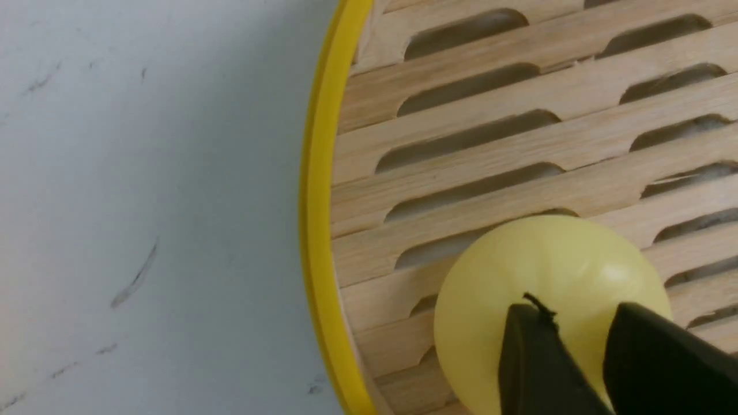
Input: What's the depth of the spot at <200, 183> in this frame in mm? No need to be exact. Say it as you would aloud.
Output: One hundred seventy-four millimetres
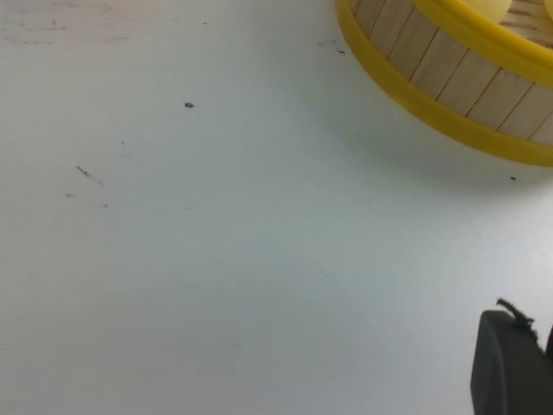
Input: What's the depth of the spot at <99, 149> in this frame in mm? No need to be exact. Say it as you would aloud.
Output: Two hundred fifty millimetres
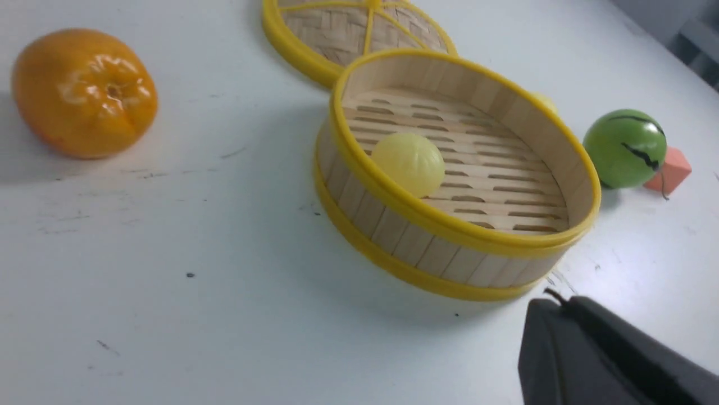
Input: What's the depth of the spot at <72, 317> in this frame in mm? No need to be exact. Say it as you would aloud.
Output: Two hundred sixty-nine millimetres
